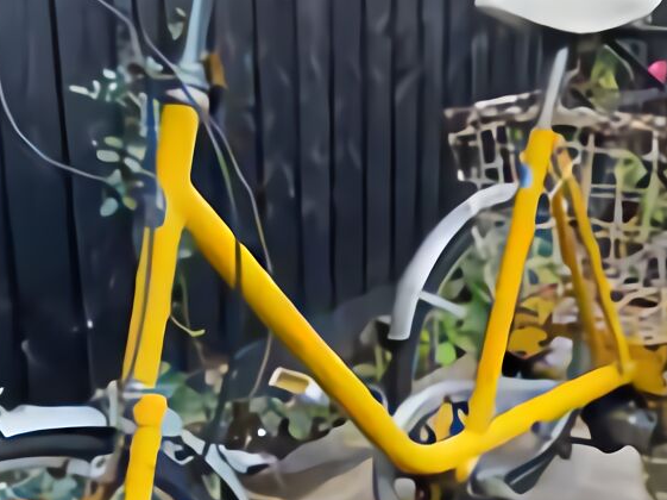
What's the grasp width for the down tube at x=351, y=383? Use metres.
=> Around 0.03 metres.
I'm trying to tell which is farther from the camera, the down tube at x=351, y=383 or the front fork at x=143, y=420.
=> The down tube.
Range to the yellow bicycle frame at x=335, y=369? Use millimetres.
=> Around 1845 millimetres.
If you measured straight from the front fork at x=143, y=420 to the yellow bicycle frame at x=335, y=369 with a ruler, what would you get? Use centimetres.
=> Around 30 centimetres.
